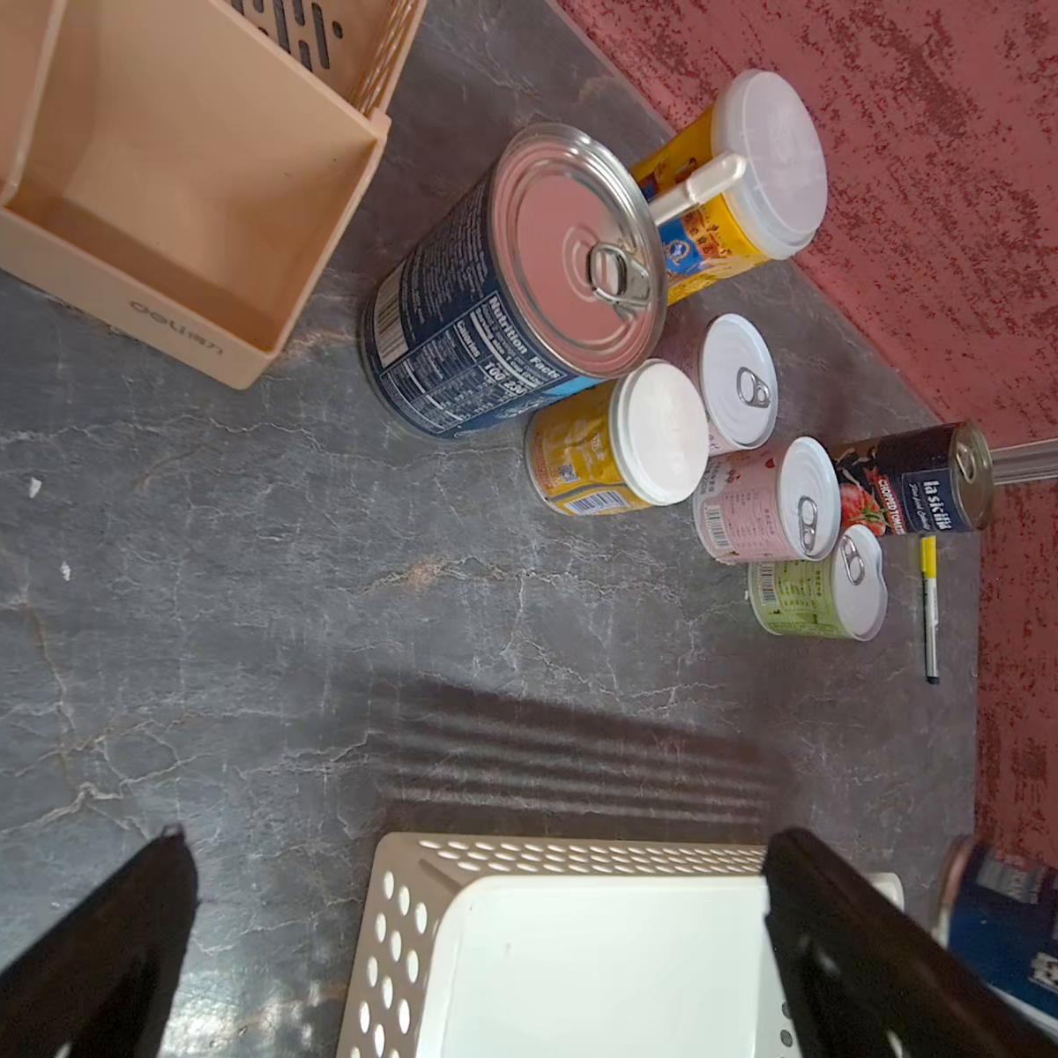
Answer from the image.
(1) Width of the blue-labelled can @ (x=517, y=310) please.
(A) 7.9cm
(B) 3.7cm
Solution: A
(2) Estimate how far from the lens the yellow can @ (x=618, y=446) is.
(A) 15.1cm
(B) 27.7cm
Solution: B
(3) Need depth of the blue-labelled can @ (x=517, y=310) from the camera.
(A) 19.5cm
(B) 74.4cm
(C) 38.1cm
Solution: A
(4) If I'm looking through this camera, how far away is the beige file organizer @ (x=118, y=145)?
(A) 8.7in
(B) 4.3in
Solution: A
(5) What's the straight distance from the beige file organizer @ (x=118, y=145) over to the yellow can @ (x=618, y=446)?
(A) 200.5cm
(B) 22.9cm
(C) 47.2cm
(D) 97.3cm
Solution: B
